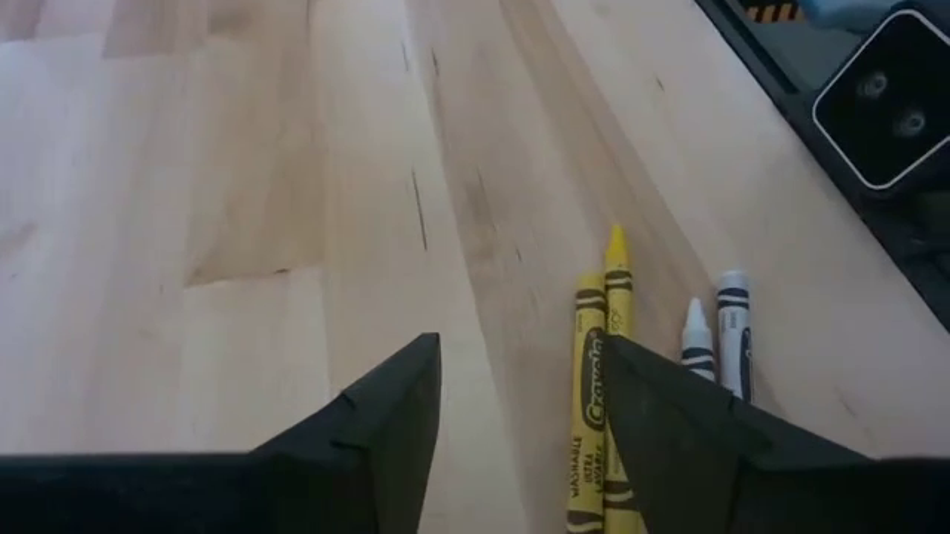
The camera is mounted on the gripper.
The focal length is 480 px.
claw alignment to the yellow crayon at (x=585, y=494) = Right: 16 mm / down: 35 mm
